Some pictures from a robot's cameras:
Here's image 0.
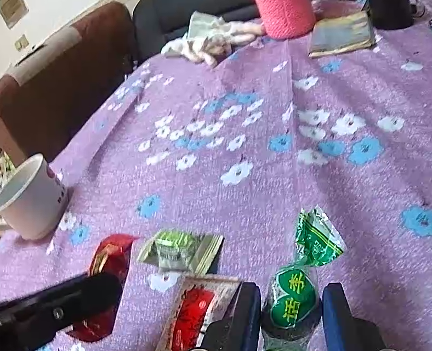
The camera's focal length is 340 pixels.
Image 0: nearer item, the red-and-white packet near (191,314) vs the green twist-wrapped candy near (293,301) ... The green twist-wrapped candy.
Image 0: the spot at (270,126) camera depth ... 297 millimetres.
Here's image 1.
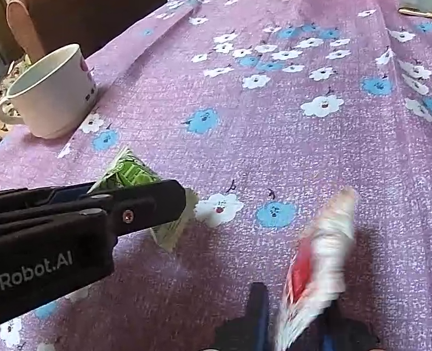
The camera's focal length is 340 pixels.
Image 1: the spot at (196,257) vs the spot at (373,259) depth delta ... 32 millimetres.
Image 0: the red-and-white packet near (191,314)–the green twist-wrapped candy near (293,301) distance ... 90 millimetres.
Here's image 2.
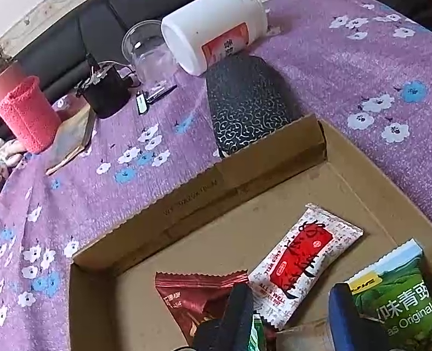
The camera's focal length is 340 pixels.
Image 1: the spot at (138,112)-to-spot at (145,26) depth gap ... 177 millimetres.
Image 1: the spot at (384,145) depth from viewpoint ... 174 millimetres.
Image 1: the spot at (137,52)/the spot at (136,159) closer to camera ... The spot at (136,159).
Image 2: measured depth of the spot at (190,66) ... 399 millimetres.
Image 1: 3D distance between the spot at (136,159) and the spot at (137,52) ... 265 millimetres.
